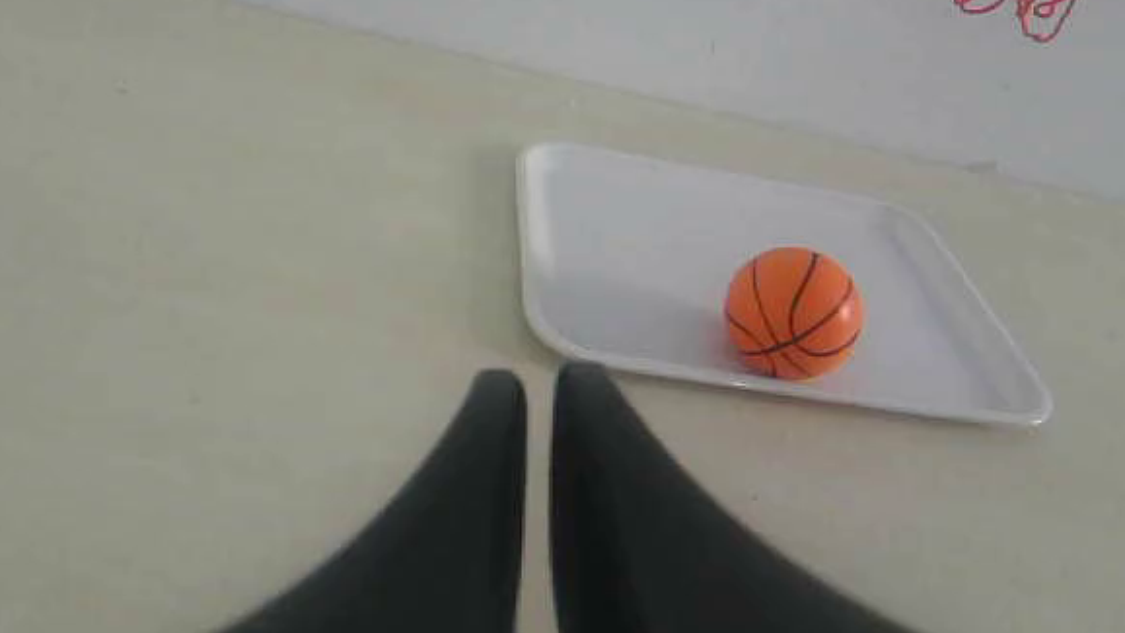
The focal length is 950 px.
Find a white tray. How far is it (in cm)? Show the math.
Pixel: (631, 238)
Endpoints: (518, 244), (1002, 325)
Apparent size = √((1002 − 518)² + (325 − 244)²) = 491 px
True size ≈ 26.2 cm
Depth = focal length × true size / apparent size = 950 × 26.2 / 491 = 50.7 cm
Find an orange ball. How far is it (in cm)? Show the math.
Pixel: (795, 310)
Endpoints: (725, 314), (863, 314)
Apparent size = 863 − 725 = 138 px
True size ≈ 5.9 cm
Depth = focal length × true size / apparent size = 950 × 5.9 / 138 = 40.6 cm
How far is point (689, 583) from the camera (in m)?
0.069
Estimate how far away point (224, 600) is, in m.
0.290
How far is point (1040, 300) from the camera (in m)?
0.564
